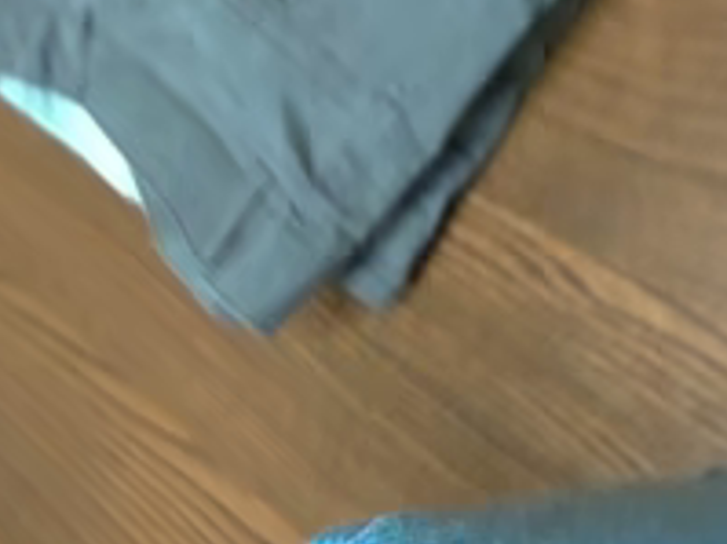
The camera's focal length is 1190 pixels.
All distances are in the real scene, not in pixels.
Quick check: how far is the spot at (x=78, y=377) from the spot at (x=169, y=169)? Spell it out.
one hundred sixty-five millimetres
Of the spot at (x=487, y=308) and the spot at (x=188, y=374), which has the smaller depth?
the spot at (x=487, y=308)
Is the spot at (x=78, y=377) more remote from the camera than the spot at (x=484, y=177)? Return a boolean.
true
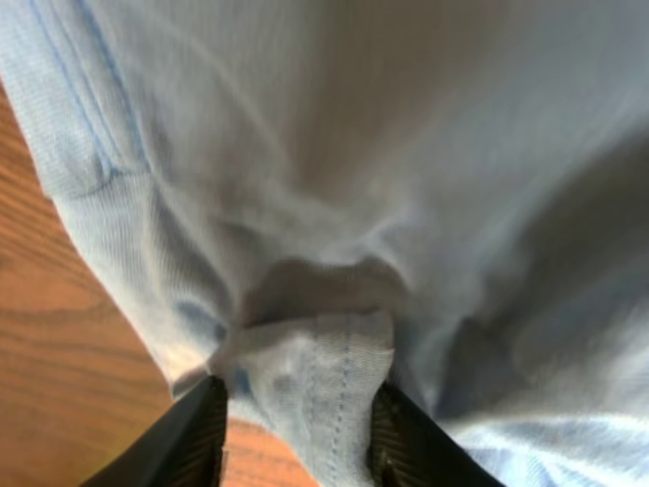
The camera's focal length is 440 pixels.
Quick check: how far is the spot at (x=280, y=167) from the spot at (x=313, y=66)? Spell it out.
nineteen millimetres
Of the spot at (x=440, y=421) and the spot at (x=121, y=126), which has the smaller depth?
the spot at (x=121, y=126)
Is the spot at (x=628, y=294) more remote from the camera than the spot at (x=246, y=457)? Return a boolean.
false
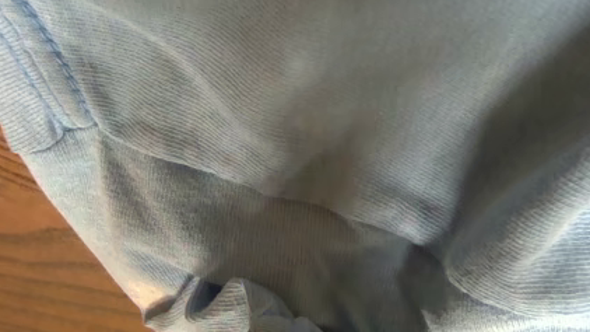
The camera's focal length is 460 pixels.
Quick check: how far is the spot at (x=248, y=173) from the spot at (x=3, y=72)? Spell it out.
fifty-seven millimetres
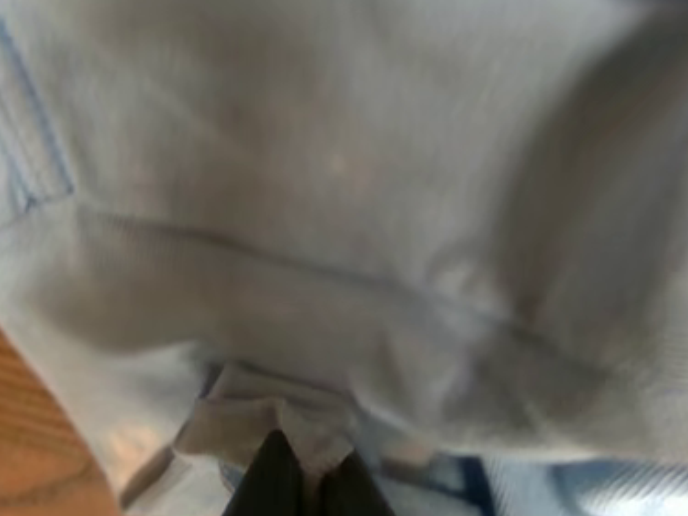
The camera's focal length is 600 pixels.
Quick check: how far is the spot at (x=327, y=340) from the spot at (x=307, y=491)? Spell it out.
thirty-eight millimetres
